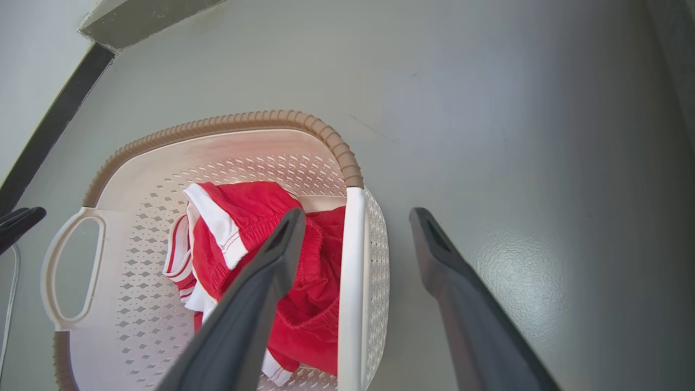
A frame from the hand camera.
<question>Can you tell how far the spot at pixel (89, 25) is from the camera?
1: 0.763 meters
2: 1.072 meters
3: 0.544 meters
4: 1.505 meters</question>
<answer>3: 0.544 meters</answer>
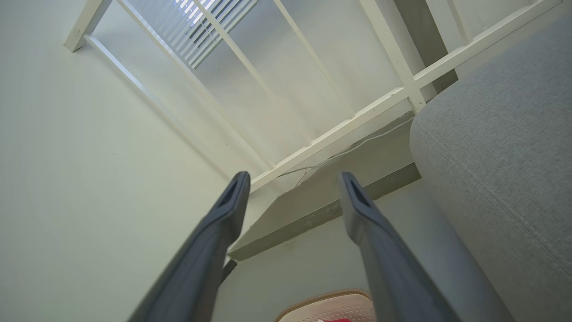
<question>Can you tell how far the spot at pixel (514, 283) is from the camera?
1: 0.098 meters
2: 0.207 meters</question>
<answer>2: 0.207 meters</answer>
